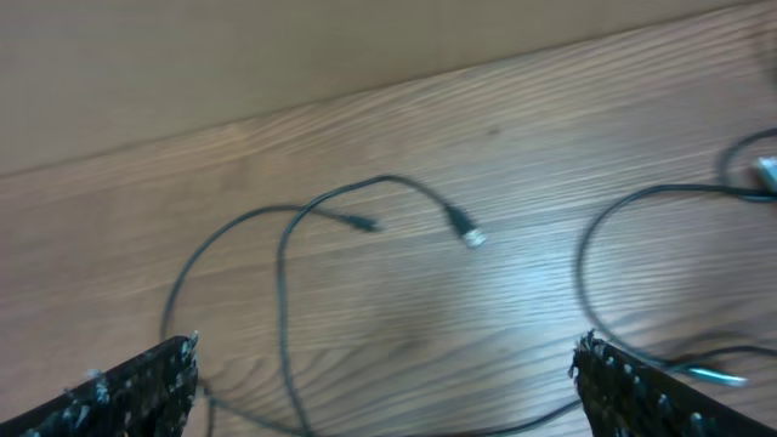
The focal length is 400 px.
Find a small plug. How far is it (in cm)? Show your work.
Location: (470, 234)
Opposite edges: (445, 207), (479, 245)
Size in the image = sqrt((479 - 445)^2 + (245 - 207)^2) = 51 px
True size ≈ 4.6 cm
Distance = focal length * true size / size in the image = 400 * 4.6 / 51 = 36.1 cm
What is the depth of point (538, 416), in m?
0.308
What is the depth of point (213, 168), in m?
0.430
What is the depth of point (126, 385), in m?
0.073
